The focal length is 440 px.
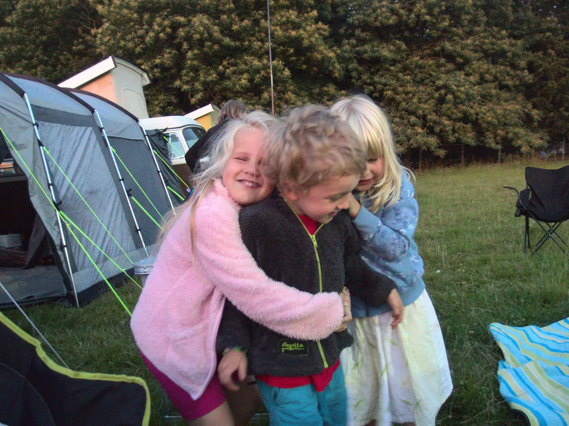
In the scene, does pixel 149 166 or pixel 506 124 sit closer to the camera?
pixel 149 166

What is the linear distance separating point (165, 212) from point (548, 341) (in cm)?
451

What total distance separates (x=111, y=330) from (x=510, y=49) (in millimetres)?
17650

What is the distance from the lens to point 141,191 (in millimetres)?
5320

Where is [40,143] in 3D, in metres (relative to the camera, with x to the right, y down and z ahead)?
(-2.13, -0.61, 3.87)

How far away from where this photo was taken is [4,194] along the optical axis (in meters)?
5.70

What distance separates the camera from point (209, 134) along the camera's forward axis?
386cm

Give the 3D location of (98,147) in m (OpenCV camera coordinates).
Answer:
(-1.98, -0.70, 4.73)

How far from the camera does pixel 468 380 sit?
222 centimetres

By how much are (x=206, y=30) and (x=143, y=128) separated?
26.2 feet

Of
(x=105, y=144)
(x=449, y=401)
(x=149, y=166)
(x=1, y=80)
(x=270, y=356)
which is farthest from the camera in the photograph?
(x=149, y=166)

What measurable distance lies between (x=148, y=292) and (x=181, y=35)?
13.1 meters

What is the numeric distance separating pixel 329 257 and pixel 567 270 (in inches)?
120

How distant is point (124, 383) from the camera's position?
149cm

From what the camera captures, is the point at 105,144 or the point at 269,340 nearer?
the point at 269,340

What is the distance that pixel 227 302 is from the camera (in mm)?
1299

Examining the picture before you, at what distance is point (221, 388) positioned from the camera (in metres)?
1.38

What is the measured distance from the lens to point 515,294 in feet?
10.4

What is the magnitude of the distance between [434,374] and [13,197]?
5.84 meters

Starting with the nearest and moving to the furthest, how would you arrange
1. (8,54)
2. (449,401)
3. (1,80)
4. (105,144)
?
(449,401) → (1,80) → (105,144) → (8,54)

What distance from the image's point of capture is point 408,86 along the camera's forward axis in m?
15.1

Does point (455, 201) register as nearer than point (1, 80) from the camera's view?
No

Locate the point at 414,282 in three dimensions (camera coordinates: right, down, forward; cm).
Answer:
(46, 25, 158)
